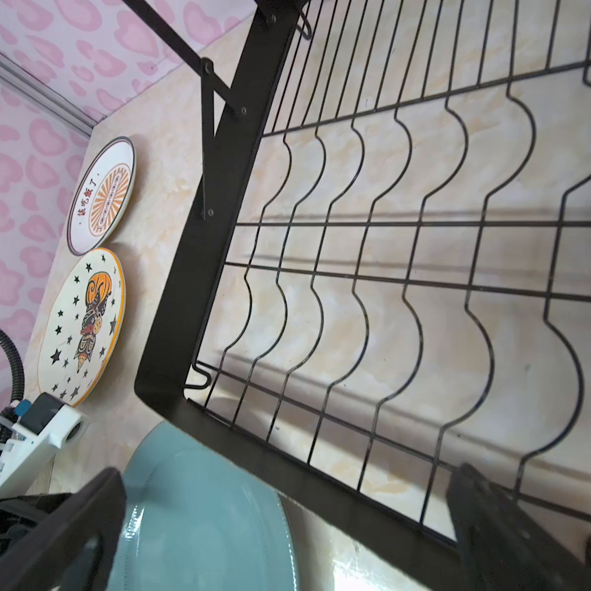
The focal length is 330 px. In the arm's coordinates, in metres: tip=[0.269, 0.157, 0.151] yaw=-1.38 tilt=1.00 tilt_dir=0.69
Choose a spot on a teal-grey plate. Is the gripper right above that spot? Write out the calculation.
Teal-grey plate: at (204, 532)
Going straight down, the gripper lands at: (414, 458)
Error right in the picture: about -0.178 m
Error up in the picture: about -0.058 m
Picture right, in the arm's axes = (cos(yaw), sin(yaw)) = (cos(-1.38), sin(-1.38)) = (0.190, -0.982)
Picture up, in the arm's axes = (-sin(yaw), cos(yaw)) = (0.982, 0.190)
Move = error right * picture right + error up * picture up = -0.178 * (0.190, -0.982) + (-0.058) * (0.982, 0.190) = (-0.091, 0.164) m
Target = tip + move = (0.269, 0.157) + (-0.091, 0.164) = (0.178, 0.321) m
Distance to move = sqrt((-0.091)^2 + 0.164^2) = 0.188 m
Lined up (within 0.02 m)? 0.188 >= 0.02, so no
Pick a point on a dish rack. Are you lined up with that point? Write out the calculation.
Dish rack: at (431, 286)
Going straight down, the gripper lands at: (414, 458)
Error right in the picture: about 0.026 m
Error up in the picture: about 0.095 m
Picture right, in the arm's axes = (cos(yaw), sin(yaw)) = (cos(-1.38), sin(-1.38)) = (0.190, -0.982)
Picture up, in the arm's axes = (-sin(yaw), cos(yaw)) = (0.982, 0.190)
Move = error right * picture right + error up * picture up = 0.026 * (0.190, -0.982) + 0.095 * (0.982, 0.190) = (0.098, -0.007) m
Target = tip + move = (0.269, 0.157) + (0.098, -0.007) = (0.367, 0.150) m
Distance to move = sqrt(0.098^2 + (-0.007)^2) = 0.098 m
Lined up (within 0.02 m)? 0.098 >= 0.02, so no
